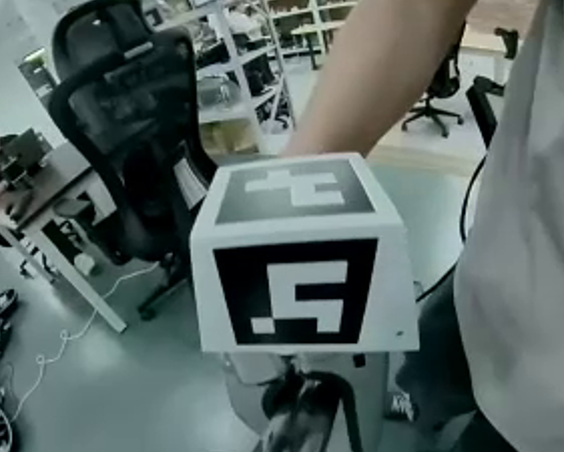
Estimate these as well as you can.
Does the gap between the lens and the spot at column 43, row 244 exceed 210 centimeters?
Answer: No
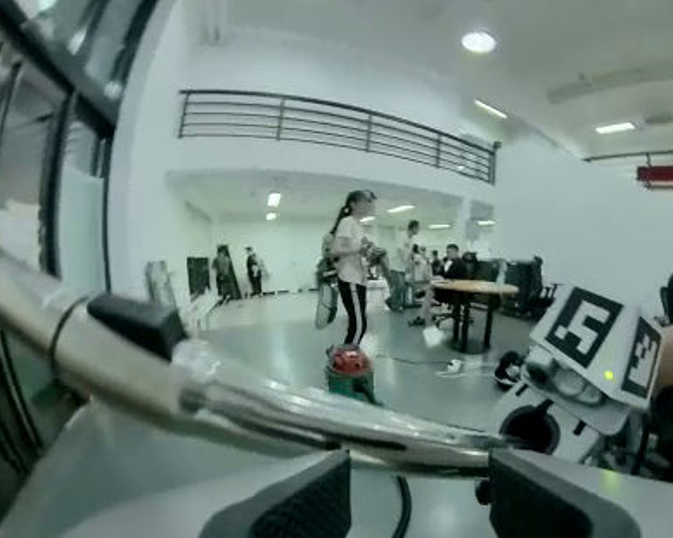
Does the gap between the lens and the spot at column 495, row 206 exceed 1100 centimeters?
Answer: No
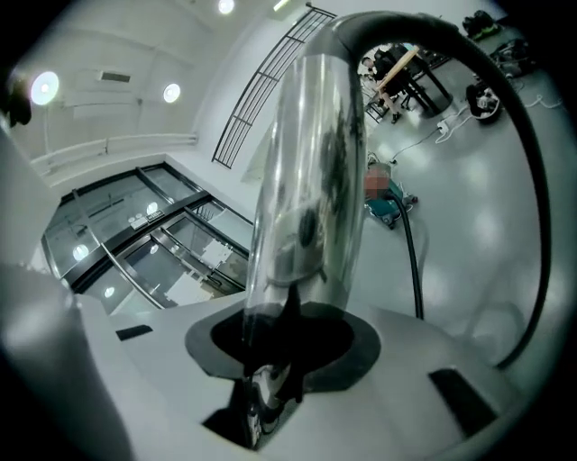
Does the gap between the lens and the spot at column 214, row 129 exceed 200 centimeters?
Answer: Yes
